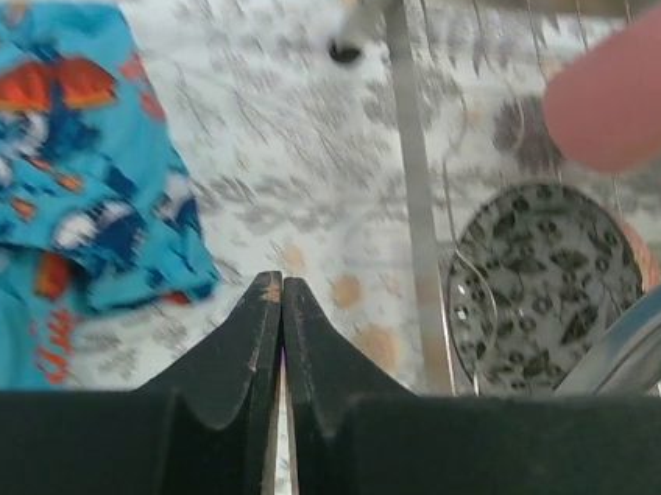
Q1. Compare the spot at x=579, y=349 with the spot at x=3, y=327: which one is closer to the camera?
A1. Going with the spot at x=3, y=327.

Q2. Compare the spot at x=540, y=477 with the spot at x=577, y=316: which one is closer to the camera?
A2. Going with the spot at x=540, y=477.

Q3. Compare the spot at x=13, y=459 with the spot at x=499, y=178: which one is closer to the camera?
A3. Going with the spot at x=13, y=459.

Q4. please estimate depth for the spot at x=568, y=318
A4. Roughly 35.0 cm.

